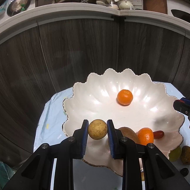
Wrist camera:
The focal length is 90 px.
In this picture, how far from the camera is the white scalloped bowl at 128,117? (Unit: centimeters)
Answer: Looks like 21.8 centimeters.
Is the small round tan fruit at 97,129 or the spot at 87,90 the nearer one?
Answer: The closer one is the small round tan fruit at 97,129.
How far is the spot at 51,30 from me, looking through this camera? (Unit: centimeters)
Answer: About 23.3 centimeters from the camera.
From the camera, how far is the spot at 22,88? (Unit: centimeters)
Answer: Approximately 26.2 centimeters.
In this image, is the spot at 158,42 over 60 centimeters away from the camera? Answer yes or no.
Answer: No
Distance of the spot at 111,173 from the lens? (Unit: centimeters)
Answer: Roughly 12.1 centimeters from the viewpoint.
